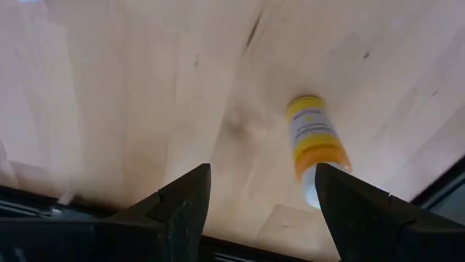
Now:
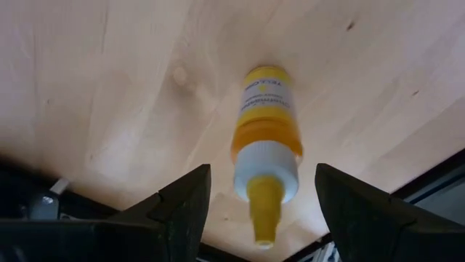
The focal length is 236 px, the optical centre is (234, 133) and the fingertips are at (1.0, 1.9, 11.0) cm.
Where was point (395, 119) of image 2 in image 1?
[421, 118]
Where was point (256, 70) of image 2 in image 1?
[296, 101]
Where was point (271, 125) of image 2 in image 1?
[321, 150]
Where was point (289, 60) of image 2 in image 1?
[320, 87]
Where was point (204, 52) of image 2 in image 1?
[251, 97]
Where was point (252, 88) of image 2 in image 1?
[299, 118]
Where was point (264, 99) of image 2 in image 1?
[312, 128]
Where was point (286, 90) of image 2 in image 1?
[325, 114]
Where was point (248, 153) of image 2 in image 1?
[311, 174]
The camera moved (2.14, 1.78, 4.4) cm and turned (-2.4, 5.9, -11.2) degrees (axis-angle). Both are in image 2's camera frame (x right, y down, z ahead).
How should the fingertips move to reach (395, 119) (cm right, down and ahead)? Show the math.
In image 1: (421, 118)
Lens distortion: small
Without the rotation = (421, 118) rotated by (2.4, -5.9, 11.2) degrees = (385, 141)
Shift in y = 141 − 119 = 22 px
Pixels from centre = 141 − 133 = 8 px
Depth = (focal length × move down − pixels from centre × move ahead) / shift = (236 × 1.78 − 8 × 4.4) / 22 = (420.08 − 35.2) / 22 = 384.88 / 22 = 17.5 cm
Right of the camera ≈ 12.1 cm
Down from the camera ≈ -1.0 cm
Offset = (right, down, depth) − fingertips = (12.1, -1.0, 17.5) − (1.0, 1.9, 11.0) = (11.1, -2.9, 6.5) cm
If I closed now, would that point be between the fingertips? no
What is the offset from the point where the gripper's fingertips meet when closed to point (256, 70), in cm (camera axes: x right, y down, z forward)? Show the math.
In image 1: (296, 101)
Lens distortion: small
Without the rotation = (296, 101) rotated by (2.4, -5.9, 11.2) degrees = (277, 102)
Shift in y = 102 − 70 = 32 px
Pixels from centre = 102 − 133 = -31 px
Depth = (focal length × move down − pixels from centre × move ahead) / shift = (236 × 1.78 − (-31) × 4.4) / 32 = (420.08 − (-136.4)) / 32 = 556.48 / 32 = 17.4 cm
Right of the camera = (x − centre x) × depth / focal length = (256 − 234) × 17.4 / 236 = 1.6 cm
Down from the camera = (y − centre y) × depth / focal length = (70 − 133) × 17.4 / 236 = -4.6 cm
Offset = (right, down, depth) − fingertips = (1.6, -4.6, 17.4) − (1.0, 1.9, 11.0) = (0.6, -6.5, 6.4) cm
If I closed now, would that point be between the fingertips? no
